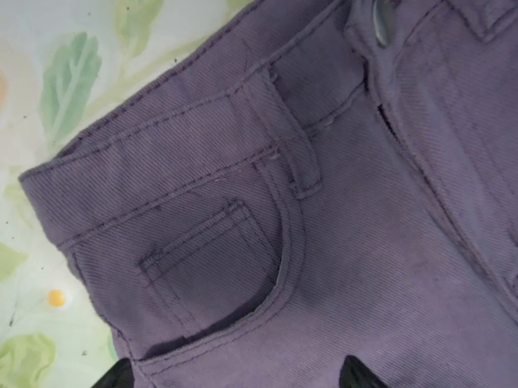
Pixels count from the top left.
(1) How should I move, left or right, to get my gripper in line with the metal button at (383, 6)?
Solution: right
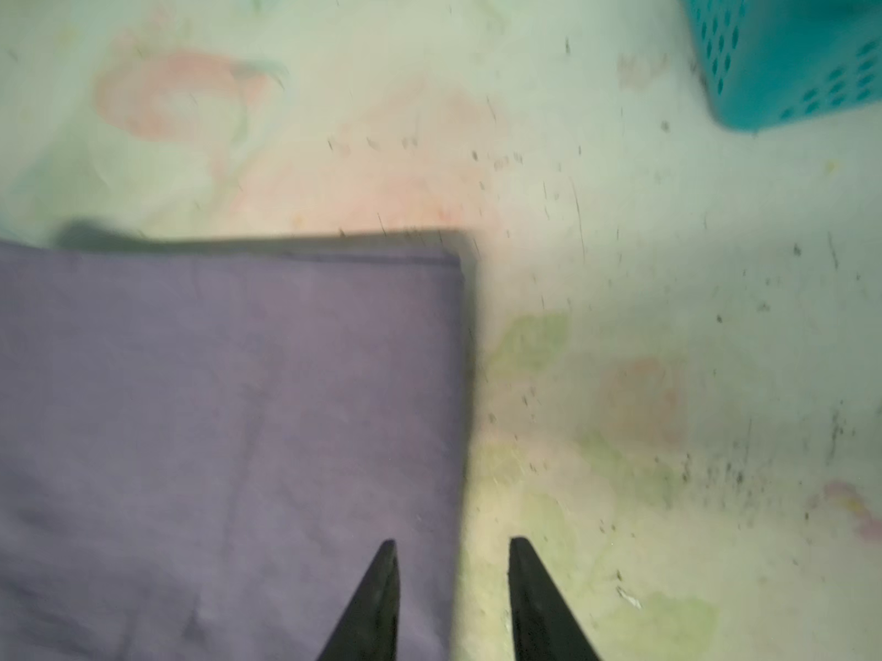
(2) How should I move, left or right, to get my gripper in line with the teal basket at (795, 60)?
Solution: right
